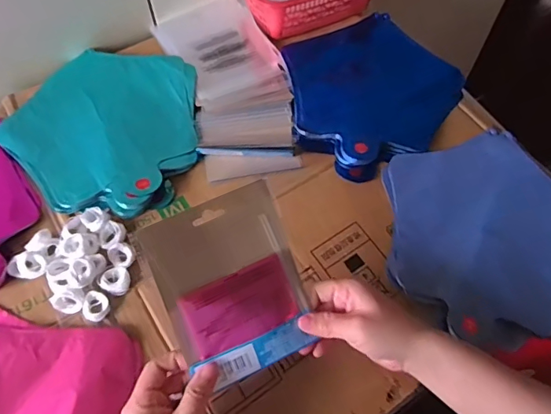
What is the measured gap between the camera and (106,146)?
57.7cm

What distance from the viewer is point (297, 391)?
0.471 metres

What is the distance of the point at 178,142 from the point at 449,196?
1.098 ft

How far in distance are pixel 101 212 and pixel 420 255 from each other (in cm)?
35.5

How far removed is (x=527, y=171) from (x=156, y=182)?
445mm

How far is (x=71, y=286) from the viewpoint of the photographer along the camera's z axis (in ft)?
1.614

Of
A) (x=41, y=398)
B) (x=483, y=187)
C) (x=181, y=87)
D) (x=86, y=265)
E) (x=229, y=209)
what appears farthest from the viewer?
(x=181, y=87)

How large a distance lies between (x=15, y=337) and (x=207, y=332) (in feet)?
0.710

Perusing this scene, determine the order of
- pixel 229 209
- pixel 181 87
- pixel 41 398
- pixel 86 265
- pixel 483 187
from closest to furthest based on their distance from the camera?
pixel 229 209 → pixel 41 398 → pixel 86 265 → pixel 483 187 → pixel 181 87

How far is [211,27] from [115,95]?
192 millimetres

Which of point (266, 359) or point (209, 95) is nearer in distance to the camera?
point (266, 359)

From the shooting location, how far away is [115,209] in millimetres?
541

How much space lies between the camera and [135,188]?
54.0cm

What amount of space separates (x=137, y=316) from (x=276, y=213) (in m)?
0.191

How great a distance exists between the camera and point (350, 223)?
547mm

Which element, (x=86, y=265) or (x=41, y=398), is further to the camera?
(x=86, y=265)

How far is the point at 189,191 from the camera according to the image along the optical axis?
1.833 ft

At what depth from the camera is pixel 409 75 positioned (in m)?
0.649

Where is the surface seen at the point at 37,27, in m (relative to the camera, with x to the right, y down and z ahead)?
(-0.320, -0.242, 0.638)

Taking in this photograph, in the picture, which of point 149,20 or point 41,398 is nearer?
point 41,398

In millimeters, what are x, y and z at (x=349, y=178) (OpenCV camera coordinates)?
(90, -36, 573)

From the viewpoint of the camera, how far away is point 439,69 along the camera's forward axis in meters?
0.643

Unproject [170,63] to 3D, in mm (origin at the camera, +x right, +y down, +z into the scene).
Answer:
(-143, -198, 647)
